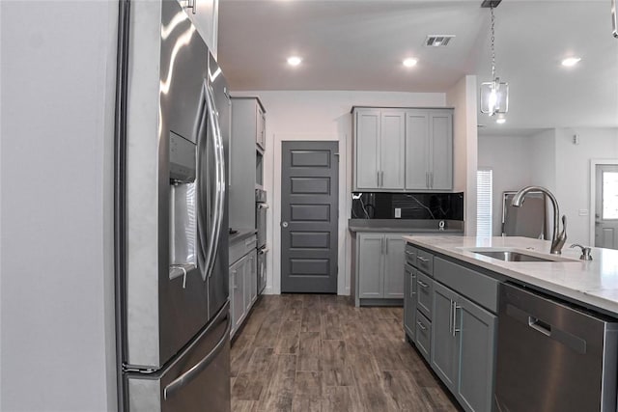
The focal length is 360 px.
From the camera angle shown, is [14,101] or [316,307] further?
[316,307]

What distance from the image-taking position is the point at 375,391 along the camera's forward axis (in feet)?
7.32

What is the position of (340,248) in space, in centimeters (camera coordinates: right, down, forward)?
(41, 56, 475)

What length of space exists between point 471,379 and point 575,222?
681 cm

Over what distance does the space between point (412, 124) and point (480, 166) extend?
3.78 metres

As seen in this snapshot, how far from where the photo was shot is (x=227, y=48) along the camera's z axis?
139 inches

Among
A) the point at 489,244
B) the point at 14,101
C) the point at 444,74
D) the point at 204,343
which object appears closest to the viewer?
the point at 14,101

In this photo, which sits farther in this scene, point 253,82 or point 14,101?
point 253,82

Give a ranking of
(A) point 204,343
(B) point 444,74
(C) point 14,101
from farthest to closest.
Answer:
(B) point 444,74, (A) point 204,343, (C) point 14,101

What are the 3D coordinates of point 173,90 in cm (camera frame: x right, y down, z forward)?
(-40, -34, 106)

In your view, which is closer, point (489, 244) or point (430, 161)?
point (489, 244)

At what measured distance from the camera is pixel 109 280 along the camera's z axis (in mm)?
956

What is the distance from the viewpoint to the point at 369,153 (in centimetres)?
445

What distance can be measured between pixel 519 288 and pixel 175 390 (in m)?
1.27

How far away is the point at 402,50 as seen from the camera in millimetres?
3533

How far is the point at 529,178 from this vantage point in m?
7.52

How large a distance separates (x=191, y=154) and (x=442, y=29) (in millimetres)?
2801

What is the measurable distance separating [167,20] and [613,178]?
28.6 feet

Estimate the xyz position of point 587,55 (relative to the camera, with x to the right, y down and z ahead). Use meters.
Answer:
(2.84, -1.54, 3.69)

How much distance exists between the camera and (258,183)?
14.7 ft

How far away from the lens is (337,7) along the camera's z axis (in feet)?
9.14

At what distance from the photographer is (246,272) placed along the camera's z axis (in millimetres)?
3422

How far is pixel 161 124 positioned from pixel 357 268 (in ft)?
11.4
